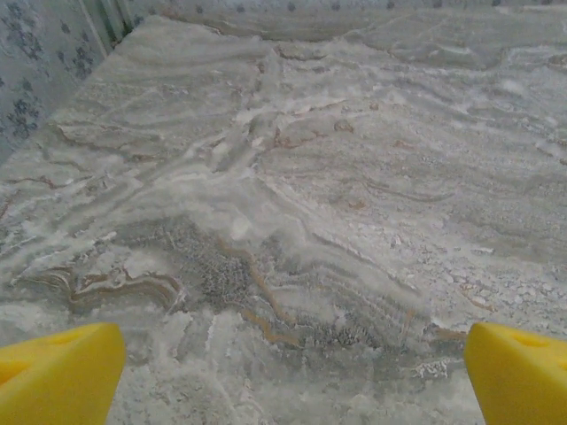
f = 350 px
Could you estimate how far pixel [407, 39] is from the camera? 12.6 in.
please estimate depth for pixel [401, 181] 7.9 in.
What's the depth to pixel [163, 127]? 9.8 in.
Could you work out the distance between pixel [401, 181] and pixel [407, 39]? 7.5 in.
How far away from the viewer does pixel [213, 73] sit? 11.7 in.
Out of pixel [54, 374] and pixel [68, 170], which is closer in? Pixel [54, 374].
Is pixel [543, 137] nearer than 6 in to the camera or not? True or false? False.
